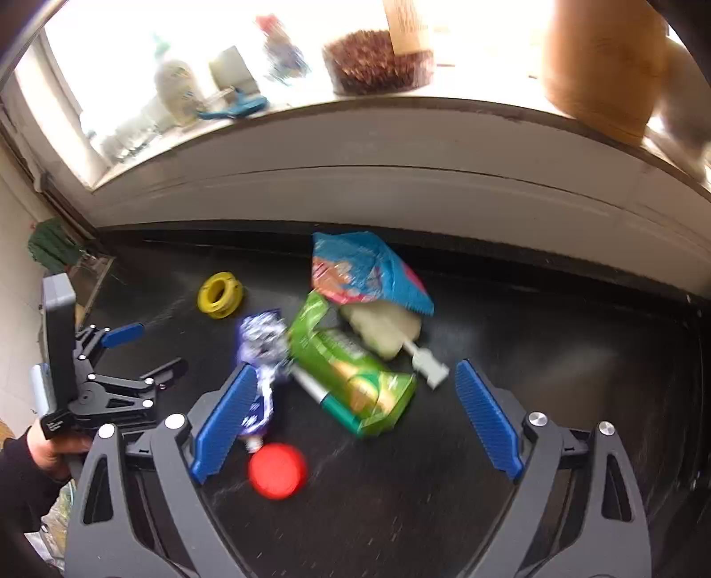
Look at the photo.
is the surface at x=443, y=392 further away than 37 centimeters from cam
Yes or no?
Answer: No
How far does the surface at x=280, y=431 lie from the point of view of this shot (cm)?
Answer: The camera sees the surface at x=280, y=431 at a depth of 22.0 centimeters.
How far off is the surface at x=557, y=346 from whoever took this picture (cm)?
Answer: The surface at x=557, y=346 has a depth from the camera of 20.0 centimeters.
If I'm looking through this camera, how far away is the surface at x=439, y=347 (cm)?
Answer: The depth of the surface at x=439, y=347 is 22.9 centimeters.
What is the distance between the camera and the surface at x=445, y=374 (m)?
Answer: Measured from the camera, the surface at x=445, y=374 is 0.198 meters away.
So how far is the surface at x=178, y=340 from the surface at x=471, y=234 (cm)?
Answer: Straight-line distance, the surface at x=178, y=340 to the surface at x=471, y=234: 36.1 centimeters.
